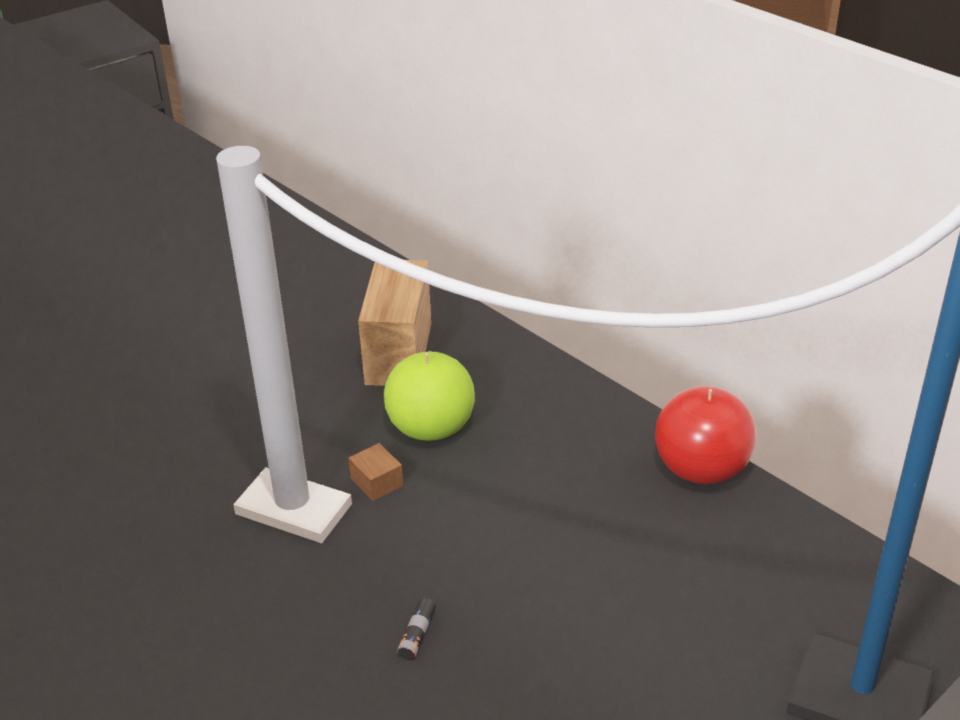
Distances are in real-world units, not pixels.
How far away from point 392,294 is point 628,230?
1.743ft

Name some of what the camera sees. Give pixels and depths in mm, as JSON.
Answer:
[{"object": "battery", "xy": [416, 629], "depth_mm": 971}]

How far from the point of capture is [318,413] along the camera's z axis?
3.914 feet

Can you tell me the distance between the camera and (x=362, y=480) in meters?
1.101

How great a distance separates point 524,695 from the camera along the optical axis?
93.8cm

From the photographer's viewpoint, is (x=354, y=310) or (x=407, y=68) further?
(x=407, y=68)

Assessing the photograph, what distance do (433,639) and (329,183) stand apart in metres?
1.293

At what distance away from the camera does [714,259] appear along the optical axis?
156.3 cm

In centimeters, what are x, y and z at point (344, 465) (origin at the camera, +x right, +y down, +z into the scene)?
(-11.9, 9.3, 113.6)

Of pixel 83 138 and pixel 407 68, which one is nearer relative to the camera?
pixel 83 138

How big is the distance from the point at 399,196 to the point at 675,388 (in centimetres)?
56.3

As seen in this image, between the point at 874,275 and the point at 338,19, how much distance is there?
53.30 inches

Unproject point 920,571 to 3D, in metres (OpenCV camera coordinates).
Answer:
(0.348, 0.167, 1.023)

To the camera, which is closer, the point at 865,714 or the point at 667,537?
the point at 865,714

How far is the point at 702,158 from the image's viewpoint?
59.22 inches

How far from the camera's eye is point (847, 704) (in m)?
0.907

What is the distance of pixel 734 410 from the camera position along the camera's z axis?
107.0 centimetres

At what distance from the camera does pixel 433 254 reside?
2014 millimetres
